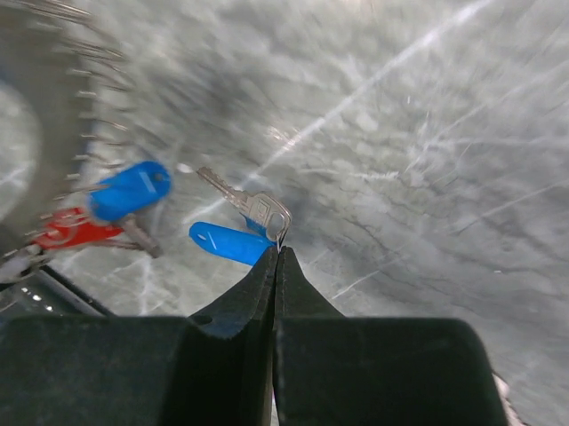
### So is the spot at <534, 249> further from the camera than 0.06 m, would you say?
Yes.

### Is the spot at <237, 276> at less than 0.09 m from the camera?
No.

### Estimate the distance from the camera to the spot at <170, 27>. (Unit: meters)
About 0.163 m.

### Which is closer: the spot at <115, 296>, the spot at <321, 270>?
The spot at <321, 270>.

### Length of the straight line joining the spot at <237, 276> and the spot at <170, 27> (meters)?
About 0.133 m.

